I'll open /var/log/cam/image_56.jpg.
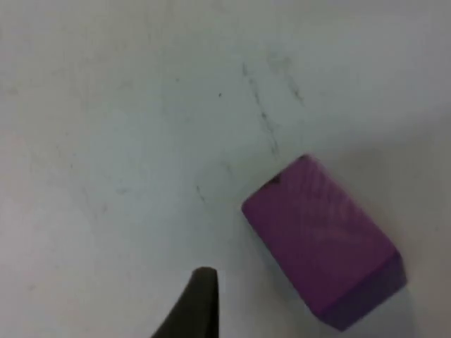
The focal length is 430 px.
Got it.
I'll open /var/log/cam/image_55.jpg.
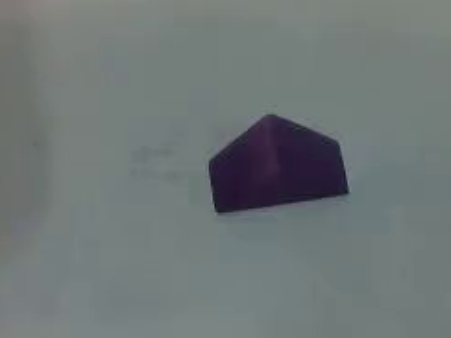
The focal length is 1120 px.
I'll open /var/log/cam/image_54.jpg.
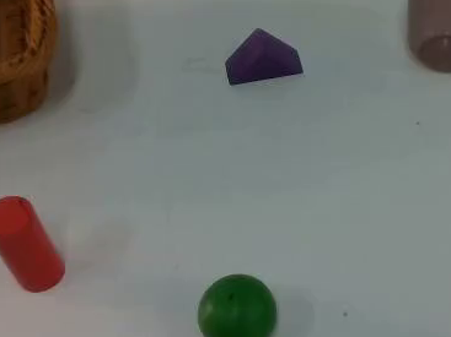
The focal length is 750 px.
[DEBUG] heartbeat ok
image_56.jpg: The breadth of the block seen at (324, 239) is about 30 mm.
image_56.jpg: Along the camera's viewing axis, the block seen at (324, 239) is 127 mm out.
